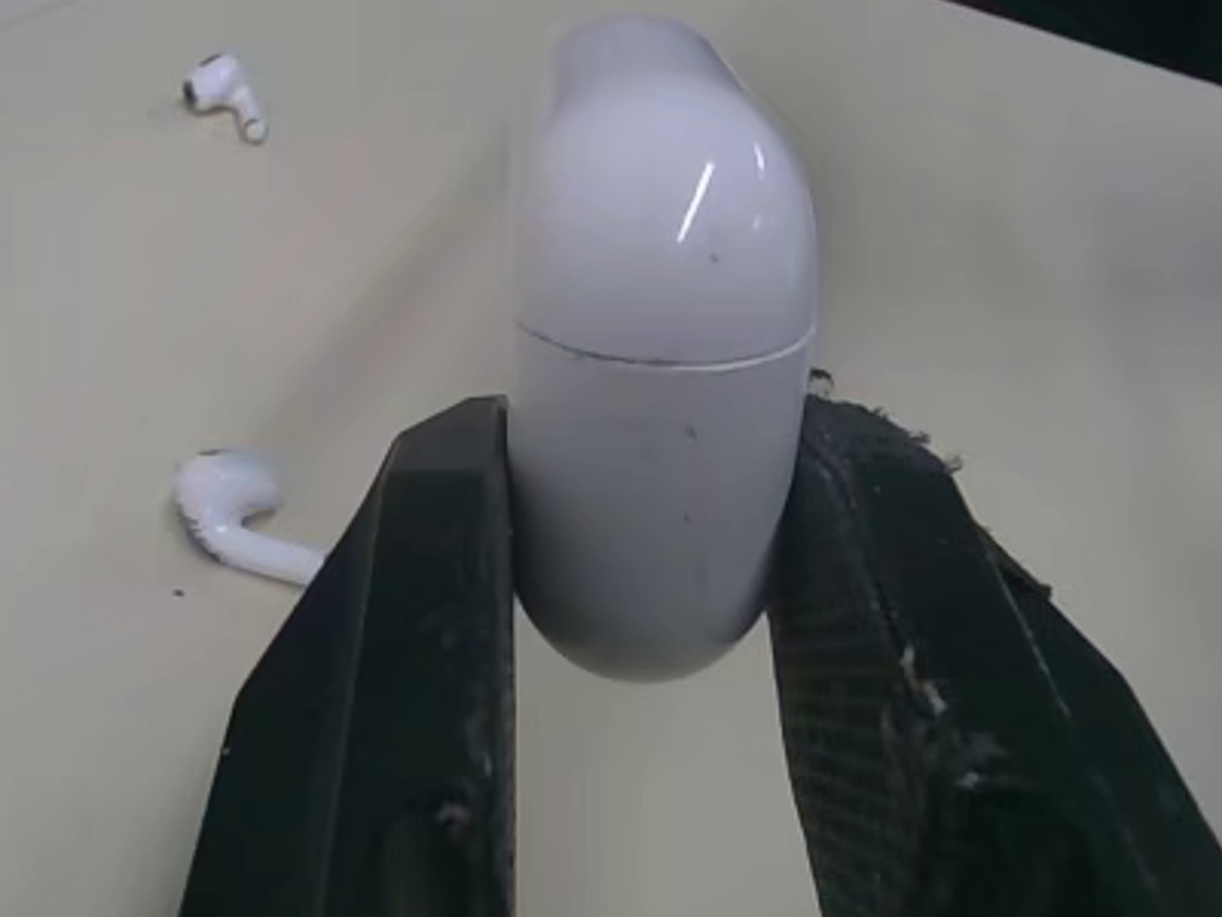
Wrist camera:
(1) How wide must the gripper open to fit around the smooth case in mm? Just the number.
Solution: 18
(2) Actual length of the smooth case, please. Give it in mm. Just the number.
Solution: 45
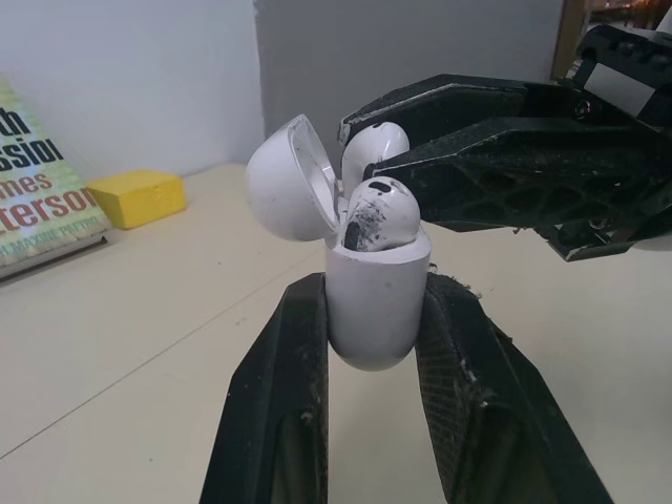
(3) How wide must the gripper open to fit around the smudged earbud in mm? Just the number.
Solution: 13
